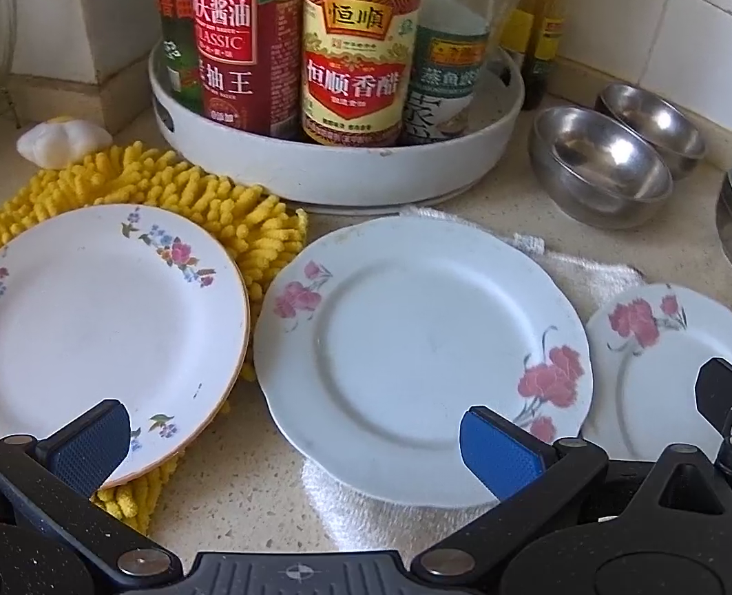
Q1. From the camera's point of view, which is nearer: point <450, 405> or the white terry cloth at <576, 266>?
A1. point <450, 405>

Q2. What's the z-distance of the yellow chenille mat at <162, 197> from the camera? (Unit: inches) Digits only.
A2. 11.9

Q3. Looking from the camera, how much further away is point <23, 128> than point <163, 499>? (Unit: inches) Digits only.
A3. 6.4

Q4. Where along the depth axis is point <515, 435>, counting from the camera? (Unit: inches) Digits only.
A4. 4.5

Q5. What is the depth value of point <294, 281>? (Unit: inches) Digits only.
A5. 10.7

